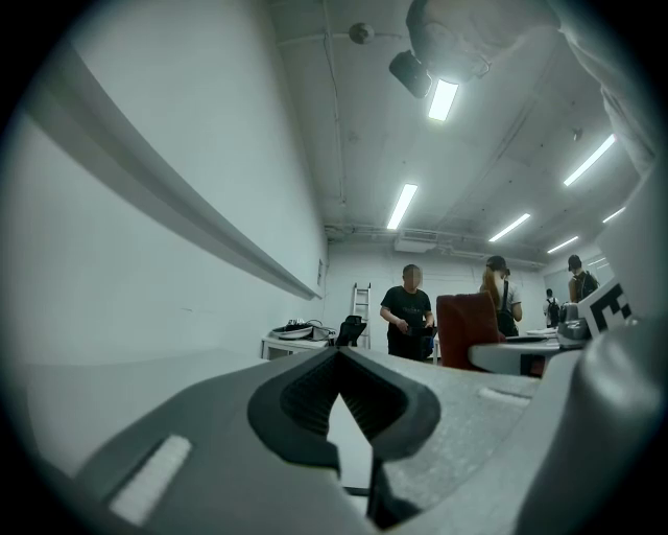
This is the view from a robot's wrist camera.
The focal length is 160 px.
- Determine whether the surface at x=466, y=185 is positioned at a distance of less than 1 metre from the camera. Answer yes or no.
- no
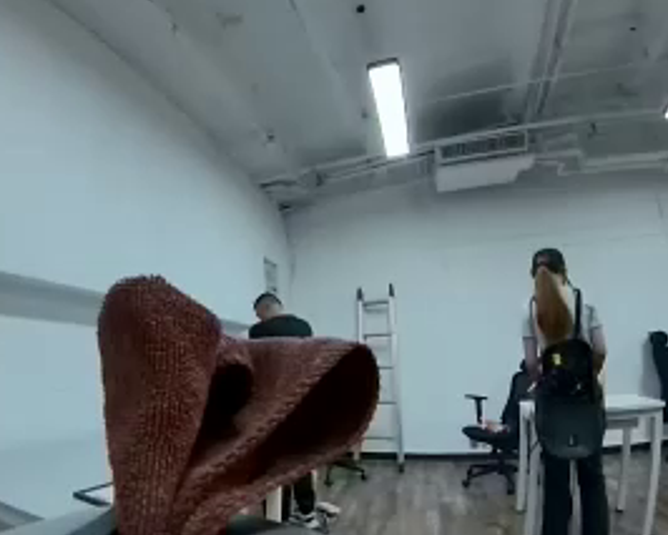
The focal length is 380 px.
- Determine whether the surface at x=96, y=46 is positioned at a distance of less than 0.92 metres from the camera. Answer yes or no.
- no
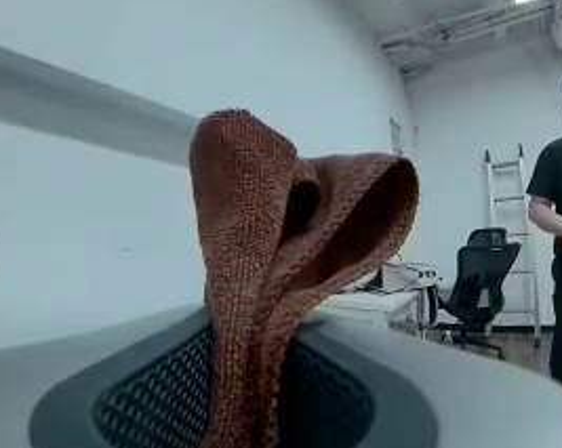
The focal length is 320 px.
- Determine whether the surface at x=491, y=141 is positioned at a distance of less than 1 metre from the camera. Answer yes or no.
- no
